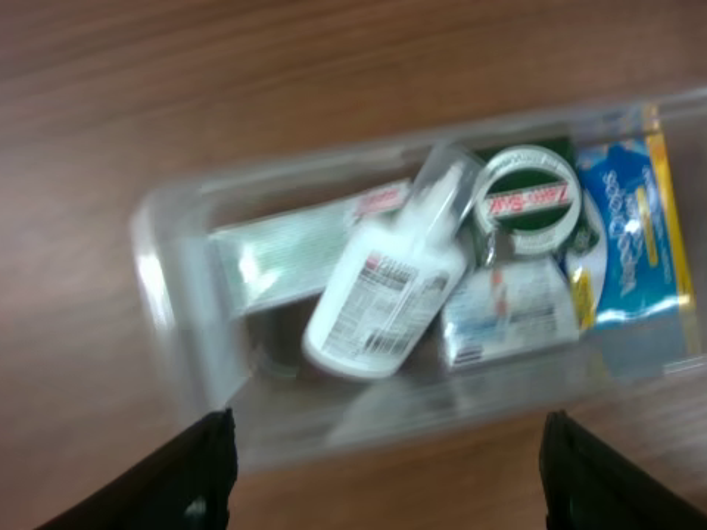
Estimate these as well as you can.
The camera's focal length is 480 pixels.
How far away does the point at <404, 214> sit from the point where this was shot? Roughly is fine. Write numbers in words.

Twenty-seven centimetres

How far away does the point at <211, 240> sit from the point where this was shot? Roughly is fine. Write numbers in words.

Thirty-one centimetres

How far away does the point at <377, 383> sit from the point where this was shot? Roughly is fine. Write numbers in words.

Thirty-one centimetres

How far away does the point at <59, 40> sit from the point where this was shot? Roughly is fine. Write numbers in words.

Thirty-two centimetres

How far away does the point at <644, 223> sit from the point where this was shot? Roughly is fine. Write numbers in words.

Twenty-seven centimetres

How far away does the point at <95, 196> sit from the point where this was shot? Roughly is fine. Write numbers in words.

Thirty-one centimetres

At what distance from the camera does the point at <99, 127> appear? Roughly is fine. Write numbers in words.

Thirty-one centimetres

